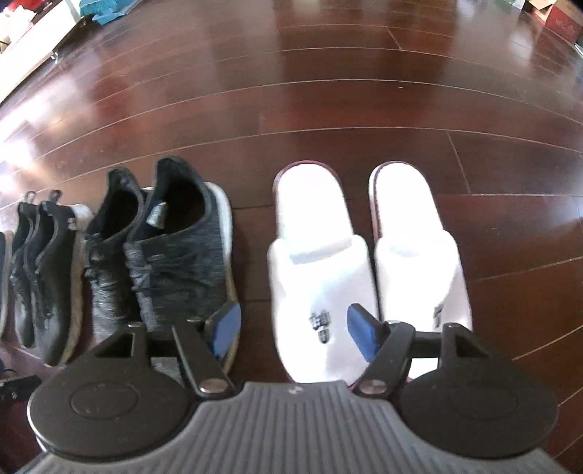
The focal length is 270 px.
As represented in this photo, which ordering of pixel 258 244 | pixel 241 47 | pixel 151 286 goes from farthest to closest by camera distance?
1. pixel 241 47
2. pixel 258 244
3. pixel 151 286

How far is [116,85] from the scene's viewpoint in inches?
19.74

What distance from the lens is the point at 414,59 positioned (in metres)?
0.425

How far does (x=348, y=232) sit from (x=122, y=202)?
0.279m

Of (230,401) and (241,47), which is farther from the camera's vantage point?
(241,47)

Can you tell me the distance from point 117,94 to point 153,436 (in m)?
0.720

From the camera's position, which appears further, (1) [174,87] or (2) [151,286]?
(1) [174,87]

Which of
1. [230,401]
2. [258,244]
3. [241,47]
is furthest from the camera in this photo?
[241,47]

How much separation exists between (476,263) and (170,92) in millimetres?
615

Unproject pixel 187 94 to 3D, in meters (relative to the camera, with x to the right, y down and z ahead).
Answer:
(-0.203, -0.287, 0.441)

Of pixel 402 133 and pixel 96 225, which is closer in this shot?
pixel 96 225

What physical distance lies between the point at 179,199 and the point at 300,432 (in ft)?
0.981

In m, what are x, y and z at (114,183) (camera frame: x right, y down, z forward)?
(-0.222, -0.074, 0.282)

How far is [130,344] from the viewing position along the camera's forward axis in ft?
0.240

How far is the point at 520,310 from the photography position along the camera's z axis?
10.54 inches

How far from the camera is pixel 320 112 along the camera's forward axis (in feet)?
1.285

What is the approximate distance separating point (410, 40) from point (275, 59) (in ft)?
1.068

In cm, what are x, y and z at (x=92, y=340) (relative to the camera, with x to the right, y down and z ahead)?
(-30.5, 14.9, 31.2)

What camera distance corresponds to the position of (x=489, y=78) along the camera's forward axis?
40.1 centimetres

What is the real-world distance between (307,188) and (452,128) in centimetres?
27.8

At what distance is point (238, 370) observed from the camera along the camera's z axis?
290 millimetres

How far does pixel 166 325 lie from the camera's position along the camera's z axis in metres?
0.253

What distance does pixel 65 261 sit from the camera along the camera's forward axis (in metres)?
0.302
